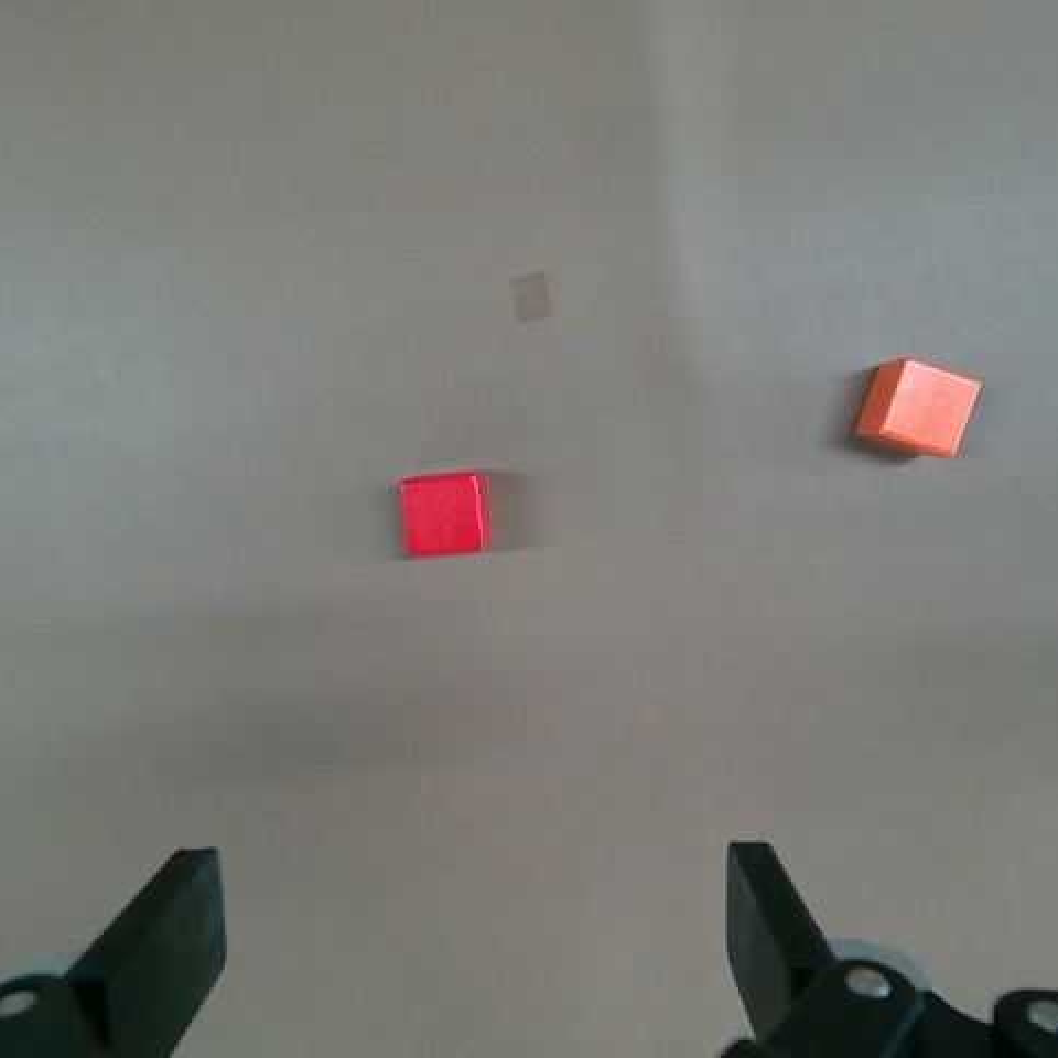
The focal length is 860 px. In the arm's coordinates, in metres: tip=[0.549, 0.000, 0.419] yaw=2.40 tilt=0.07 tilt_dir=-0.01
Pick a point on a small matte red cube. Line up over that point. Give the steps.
Small matte red cube: at (446, 505)
Going straight down, the gripper lands at: (550, 546)
Error right in the image ≈ -0.064 m
Error up in the image ≈ 0.033 m
Image right, in the arm's axes = (cos(yaw), sin(yaw)) = (cos(2.40), sin(2.40)) = (-0.737, 0.675)
Image up, in the arm's axes = (-sin(yaw), cos(yaw)) = (-0.675, -0.737)
Move = error right * image right + error up * image up = -0.064 * (-0.737, 0.675) + 0.033 * (-0.675, -0.737) = (0.025, -0.068) m
New position = tip + move = (0.549, 0.000) + (0.025, -0.068) = (0.574, -0.068) m
Length of the move = sqrt(0.025^2 + (-0.068)^2) = 0.072 m
Lined up before the move (within 0.02 m)? 0.072 >= 0.02, so no
